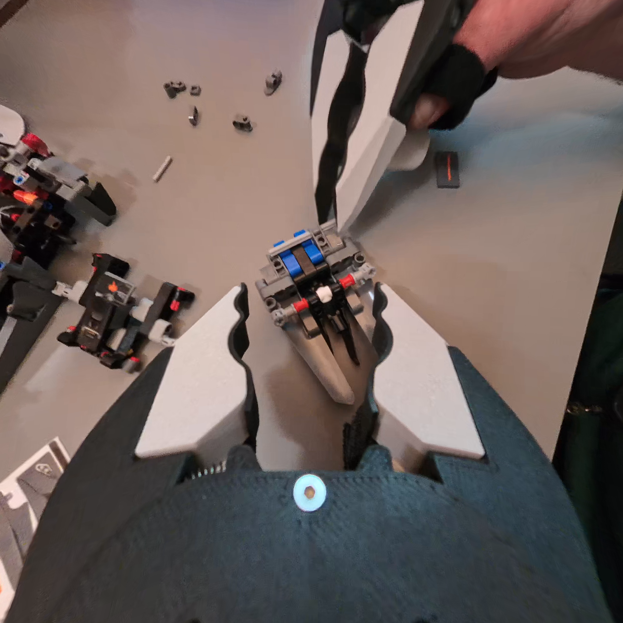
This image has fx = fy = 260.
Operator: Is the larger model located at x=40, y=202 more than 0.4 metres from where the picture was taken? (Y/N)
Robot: N
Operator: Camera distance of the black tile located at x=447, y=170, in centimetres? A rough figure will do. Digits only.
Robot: 20
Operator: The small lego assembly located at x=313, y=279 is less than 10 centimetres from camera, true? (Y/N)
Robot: N
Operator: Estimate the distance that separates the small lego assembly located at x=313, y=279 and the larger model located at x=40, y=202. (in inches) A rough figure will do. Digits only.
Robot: 8
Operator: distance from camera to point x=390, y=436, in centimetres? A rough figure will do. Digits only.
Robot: 7
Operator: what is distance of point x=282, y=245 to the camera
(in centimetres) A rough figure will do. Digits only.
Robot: 16
